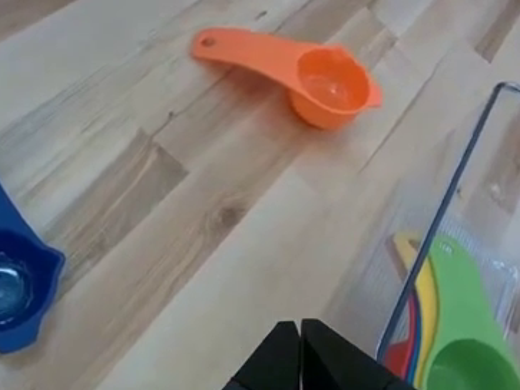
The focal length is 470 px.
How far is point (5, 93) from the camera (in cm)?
26.1
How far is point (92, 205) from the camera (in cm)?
26.1
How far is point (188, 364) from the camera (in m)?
0.254
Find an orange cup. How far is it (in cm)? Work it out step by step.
Pixel: (331, 88)
Edge pixels: (229, 29), (364, 107)
Span in pixels = √((364 − 229)² + (107 − 29)²) = 156 px
Actual span ≈ 11.2 cm
Depth = focal length × actual span / span in pixels = 470 × 11.2 / 156 = 33.7 cm
